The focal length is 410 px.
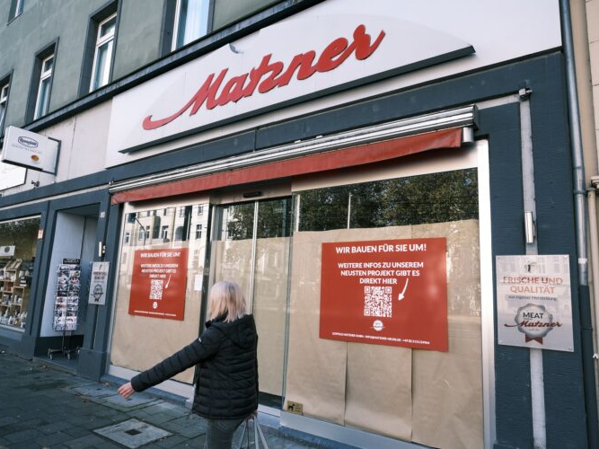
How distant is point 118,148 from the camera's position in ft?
25.0

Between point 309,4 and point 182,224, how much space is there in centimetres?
372

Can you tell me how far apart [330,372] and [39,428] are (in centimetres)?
339

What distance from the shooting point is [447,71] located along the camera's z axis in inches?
163

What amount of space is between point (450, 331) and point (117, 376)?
567 centimetres

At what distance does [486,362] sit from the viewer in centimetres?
355

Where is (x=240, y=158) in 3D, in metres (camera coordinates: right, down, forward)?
(-0.81, -0.90, 5.53)

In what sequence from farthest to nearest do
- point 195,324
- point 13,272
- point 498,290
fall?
point 13,272
point 195,324
point 498,290

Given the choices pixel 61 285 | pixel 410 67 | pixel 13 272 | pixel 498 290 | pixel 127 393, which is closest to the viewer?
pixel 127 393

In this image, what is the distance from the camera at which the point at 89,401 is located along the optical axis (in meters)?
5.76

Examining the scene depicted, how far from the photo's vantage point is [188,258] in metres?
6.37

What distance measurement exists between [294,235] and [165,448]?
2.70m

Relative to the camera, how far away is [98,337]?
7207 mm

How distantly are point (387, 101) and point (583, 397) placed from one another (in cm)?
324

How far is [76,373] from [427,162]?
23.2ft

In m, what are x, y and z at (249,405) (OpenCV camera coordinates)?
(-0.35, 1.27, 2.88)

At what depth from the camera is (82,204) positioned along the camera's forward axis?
8.26 m

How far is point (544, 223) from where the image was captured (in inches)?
135

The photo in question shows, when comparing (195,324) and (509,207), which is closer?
(509,207)

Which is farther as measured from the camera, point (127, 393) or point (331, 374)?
point (331, 374)

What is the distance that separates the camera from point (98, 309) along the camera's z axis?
7351 millimetres

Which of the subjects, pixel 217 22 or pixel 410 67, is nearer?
pixel 410 67

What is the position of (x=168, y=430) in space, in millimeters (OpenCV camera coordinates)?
(-1535, 2410, 4769)
